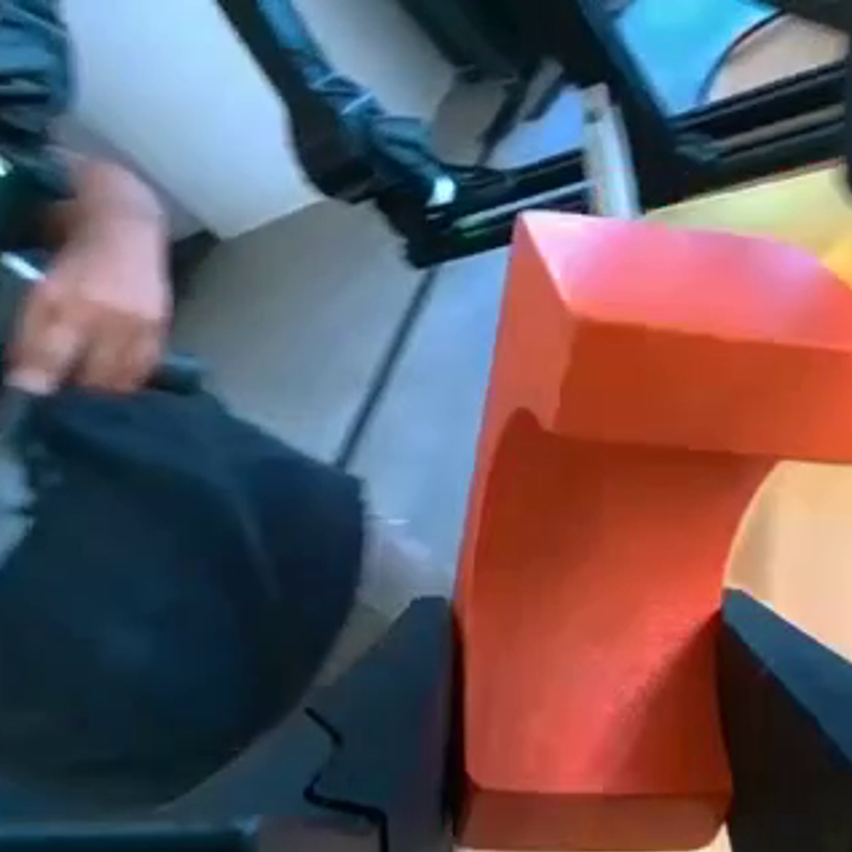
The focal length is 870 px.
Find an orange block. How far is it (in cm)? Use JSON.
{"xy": [697, 363], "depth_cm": 6.5}
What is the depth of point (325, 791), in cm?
6.2
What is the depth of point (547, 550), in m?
0.087
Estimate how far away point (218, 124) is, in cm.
328.5
